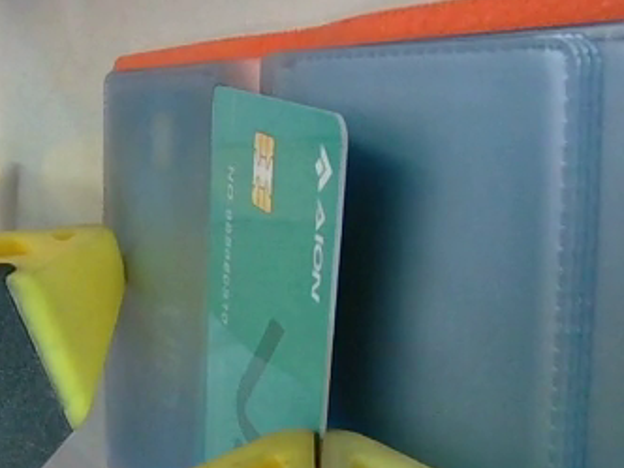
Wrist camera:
Q: For the surface at column 136, row 380 and the teal credit card at column 271, row 284, whose distance to the camera is larger?
A: The surface at column 136, row 380
Q: For the surface at column 544, row 303 and the surface at column 213, row 365, whose distance to the camera is larger?
A: The surface at column 213, row 365
Q: For the surface at column 119, row 132 and the surface at column 450, row 254, whose distance to the camera is larger?
A: The surface at column 119, row 132
